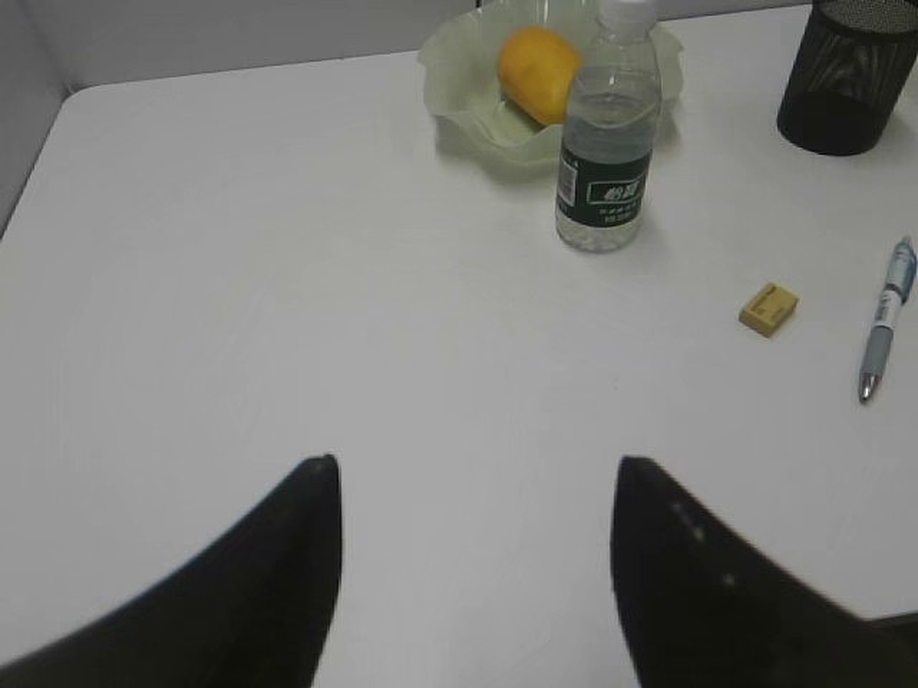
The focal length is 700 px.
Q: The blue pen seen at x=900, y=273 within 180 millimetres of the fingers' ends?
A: no
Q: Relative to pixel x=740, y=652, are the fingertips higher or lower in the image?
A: In the image, the fingertips appear higher than pixel x=740, y=652.
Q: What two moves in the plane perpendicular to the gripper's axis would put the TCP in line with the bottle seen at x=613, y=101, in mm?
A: Aligning the claw with the bottle seen at x=613, y=101 in the tool frame takes 85 millimetres right and 47 millimetres up.
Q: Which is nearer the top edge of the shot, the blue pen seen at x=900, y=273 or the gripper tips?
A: The blue pen seen at x=900, y=273 is closer to the top edge than the gripper tips.
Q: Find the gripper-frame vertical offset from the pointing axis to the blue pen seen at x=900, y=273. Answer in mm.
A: The up/down move of the end effector in its own frame that lines it up with the blue pen seen at x=900, y=273 is 60 millimetres down.
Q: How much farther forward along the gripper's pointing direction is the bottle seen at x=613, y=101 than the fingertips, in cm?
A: 33.4 centimetres more.
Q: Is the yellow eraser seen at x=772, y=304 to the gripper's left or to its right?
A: The yellow eraser seen at x=772, y=304? right.
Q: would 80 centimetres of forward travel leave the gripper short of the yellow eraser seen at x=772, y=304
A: no
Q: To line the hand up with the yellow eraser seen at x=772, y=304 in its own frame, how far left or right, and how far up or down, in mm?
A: It's 190 millimetres right and 74 millimetres down in the gripper's frame.
